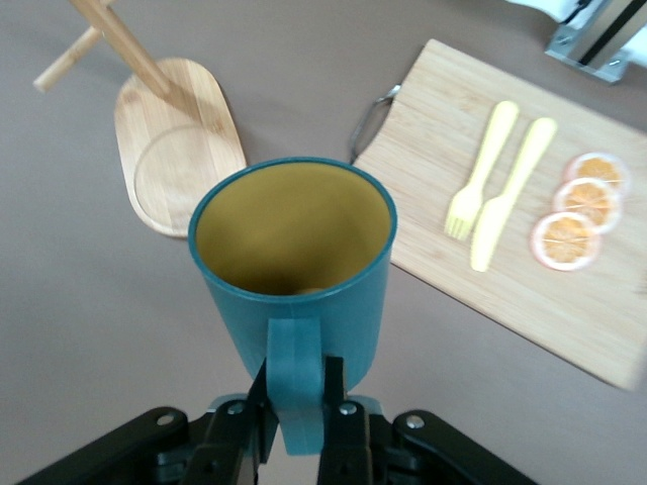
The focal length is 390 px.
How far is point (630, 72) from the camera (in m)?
0.42
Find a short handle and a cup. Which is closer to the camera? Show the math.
Short handle: pixel (295, 361), depth ≈ 12.9 cm
Cup: pixel (290, 237), depth ≈ 21.0 cm
Comparison: 12.9 < 21.0
Closer: short handle
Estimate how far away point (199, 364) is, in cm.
40.7
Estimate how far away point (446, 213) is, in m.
0.40
